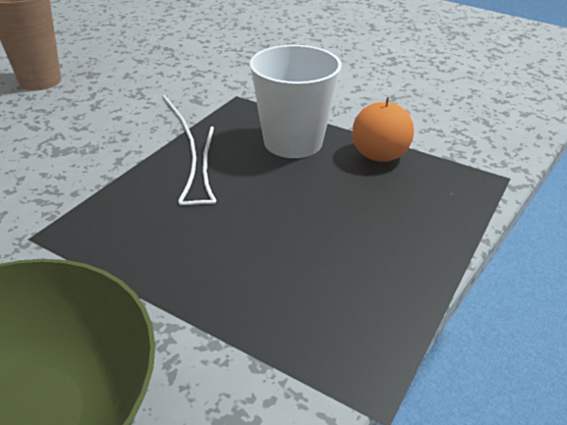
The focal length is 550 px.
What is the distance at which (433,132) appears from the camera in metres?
0.63

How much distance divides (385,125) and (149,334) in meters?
0.32

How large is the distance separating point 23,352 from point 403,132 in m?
0.38

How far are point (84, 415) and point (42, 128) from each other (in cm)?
38.8

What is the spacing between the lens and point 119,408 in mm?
331

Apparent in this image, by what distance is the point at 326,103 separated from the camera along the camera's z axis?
0.55m

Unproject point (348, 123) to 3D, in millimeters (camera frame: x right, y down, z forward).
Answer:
(75, -104, 643)

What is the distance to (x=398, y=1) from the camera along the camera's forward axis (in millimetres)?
980

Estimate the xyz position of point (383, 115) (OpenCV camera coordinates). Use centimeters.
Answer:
(9.9, -9.6, 54.4)

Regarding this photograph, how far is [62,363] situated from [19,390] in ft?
0.10

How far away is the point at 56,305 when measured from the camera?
15.12 inches

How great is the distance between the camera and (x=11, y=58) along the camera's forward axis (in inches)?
26.35

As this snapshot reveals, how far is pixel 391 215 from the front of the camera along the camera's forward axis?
1.677ft

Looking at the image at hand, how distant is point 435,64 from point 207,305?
52.4 centimetres

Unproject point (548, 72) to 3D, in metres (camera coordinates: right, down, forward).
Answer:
(0.362, -0.192, 0.759)

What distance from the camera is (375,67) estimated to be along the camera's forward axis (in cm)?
76.4

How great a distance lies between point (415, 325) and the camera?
41.0cm

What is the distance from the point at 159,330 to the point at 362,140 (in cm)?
27.7
